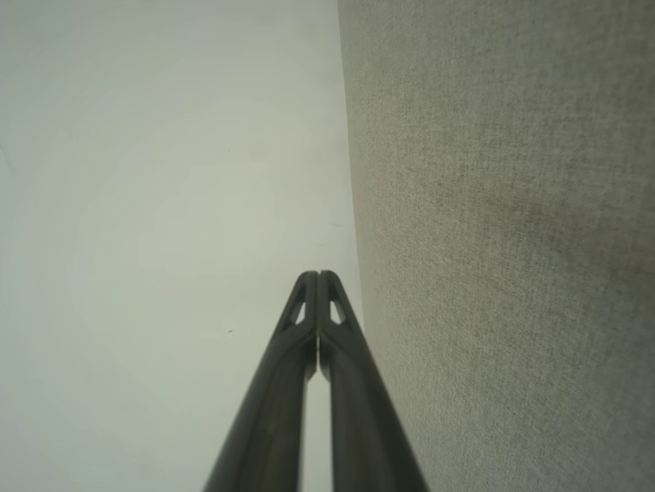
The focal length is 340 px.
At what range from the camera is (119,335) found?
586mm

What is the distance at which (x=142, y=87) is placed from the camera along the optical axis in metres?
0.48

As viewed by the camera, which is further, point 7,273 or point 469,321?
point 7,273

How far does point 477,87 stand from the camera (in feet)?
0.46

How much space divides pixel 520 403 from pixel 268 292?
0.52 m

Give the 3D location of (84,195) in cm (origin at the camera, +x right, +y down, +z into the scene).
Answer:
(-36.8, -7.7, 50.7)

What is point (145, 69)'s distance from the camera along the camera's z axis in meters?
0.48

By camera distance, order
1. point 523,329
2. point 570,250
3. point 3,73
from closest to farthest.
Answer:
point 570,250 → point 523,329 → point 3,73

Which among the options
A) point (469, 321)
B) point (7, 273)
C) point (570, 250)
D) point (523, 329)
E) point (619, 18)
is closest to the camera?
point (619, 18)

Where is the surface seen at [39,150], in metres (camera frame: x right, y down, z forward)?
(-0.410, -0.136, 0.477)

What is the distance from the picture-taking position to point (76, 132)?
0.48 meters

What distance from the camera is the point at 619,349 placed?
0.312ft

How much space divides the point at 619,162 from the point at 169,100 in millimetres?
540

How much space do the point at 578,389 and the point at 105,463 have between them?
89.3cm

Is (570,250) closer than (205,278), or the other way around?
(570,250)

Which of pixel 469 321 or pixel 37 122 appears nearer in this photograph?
pixel 469 321

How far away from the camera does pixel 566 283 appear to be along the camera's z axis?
0.11 m

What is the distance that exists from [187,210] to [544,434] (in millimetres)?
540

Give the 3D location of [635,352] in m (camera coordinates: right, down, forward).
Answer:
(0.090, 0.031, 0.091)

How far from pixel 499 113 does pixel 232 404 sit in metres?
0.72

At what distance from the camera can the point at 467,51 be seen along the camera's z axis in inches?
5.61

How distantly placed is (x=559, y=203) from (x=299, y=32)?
0.50 m

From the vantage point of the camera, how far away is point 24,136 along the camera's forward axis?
467 mm
